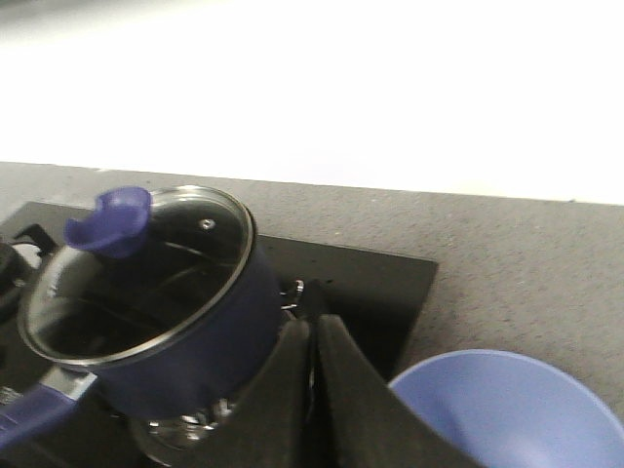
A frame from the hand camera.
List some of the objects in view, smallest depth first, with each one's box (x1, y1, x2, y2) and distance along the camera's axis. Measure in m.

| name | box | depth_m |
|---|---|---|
| blue bowl | [390, 349, 624, 468] | 0.320 |
| black gas stove | [0, 203, 437, 468] | 0.453 |

